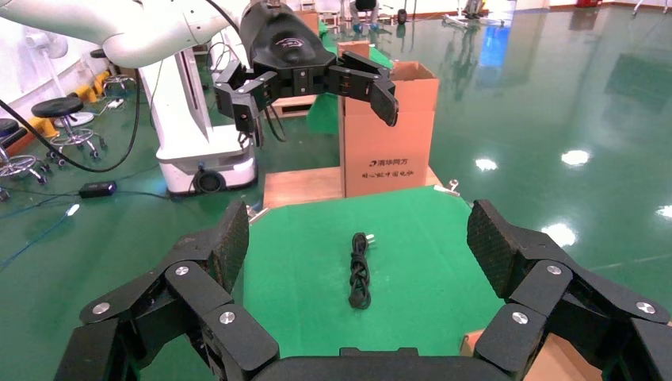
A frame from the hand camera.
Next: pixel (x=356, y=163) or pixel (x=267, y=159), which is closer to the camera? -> pixel (x=356, y=163)
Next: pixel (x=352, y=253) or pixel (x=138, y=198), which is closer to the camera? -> pixel (x=352, y=253)
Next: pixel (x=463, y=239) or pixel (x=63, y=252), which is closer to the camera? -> pixel (x=463, y=239)
